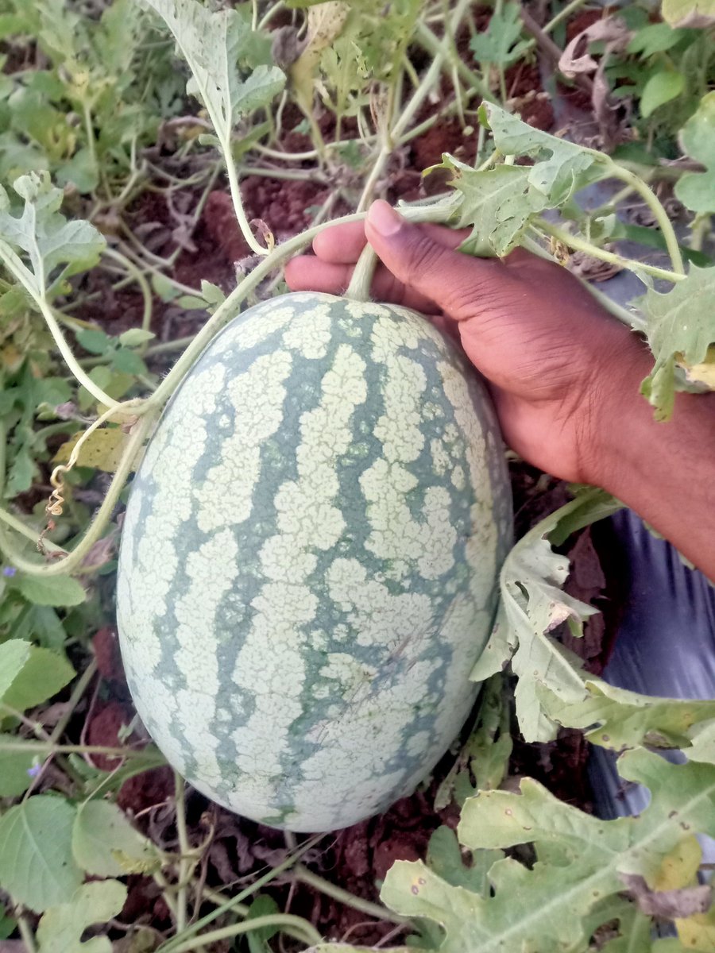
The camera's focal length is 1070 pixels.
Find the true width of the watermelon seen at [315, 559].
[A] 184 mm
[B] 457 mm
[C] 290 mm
A

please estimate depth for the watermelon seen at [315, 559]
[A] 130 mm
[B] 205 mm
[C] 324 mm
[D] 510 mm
D

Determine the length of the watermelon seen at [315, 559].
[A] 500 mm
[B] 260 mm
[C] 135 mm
B

